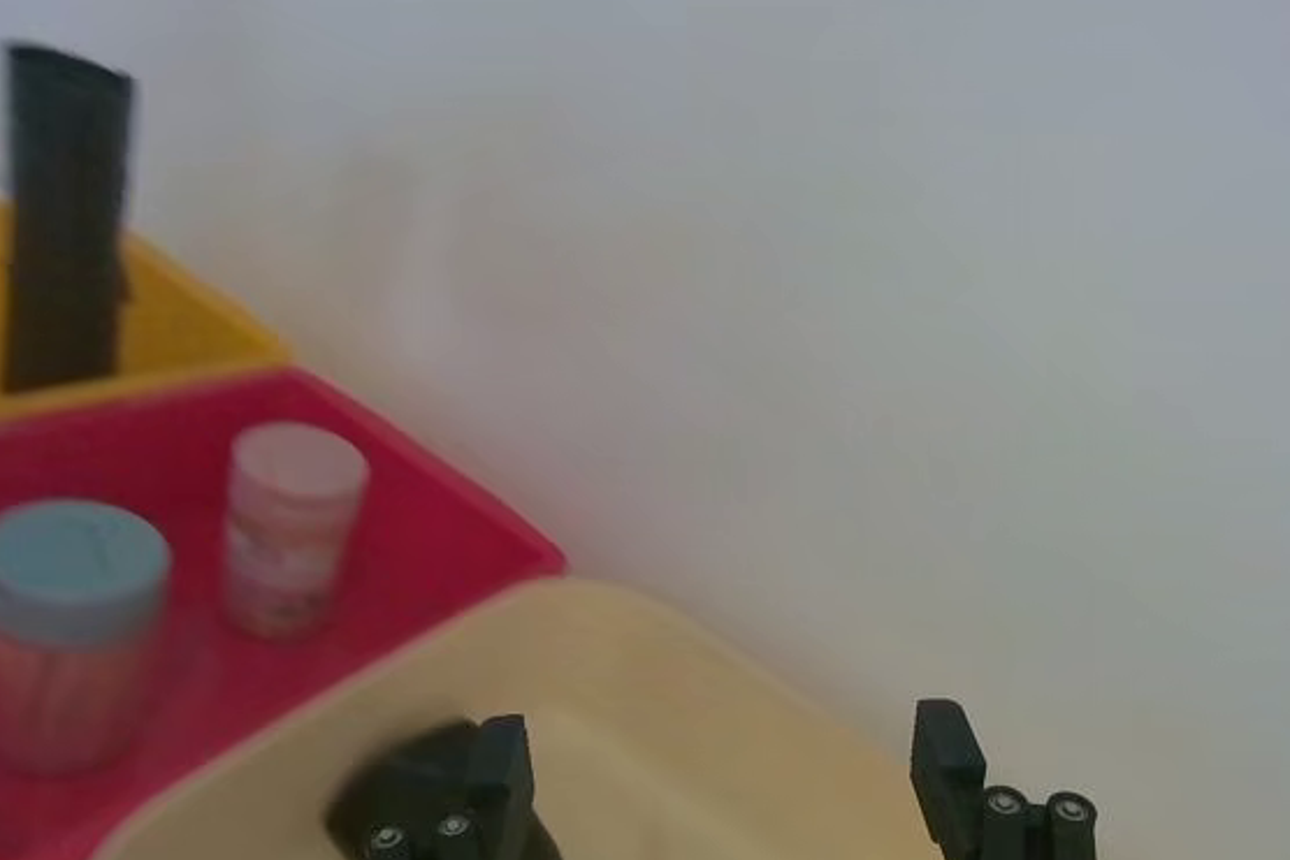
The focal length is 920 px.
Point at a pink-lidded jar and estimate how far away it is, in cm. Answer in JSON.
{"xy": [298, 485], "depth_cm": 34.3}
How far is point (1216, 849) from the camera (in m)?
0.361
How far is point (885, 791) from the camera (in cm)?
35.6
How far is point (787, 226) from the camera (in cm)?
37.1
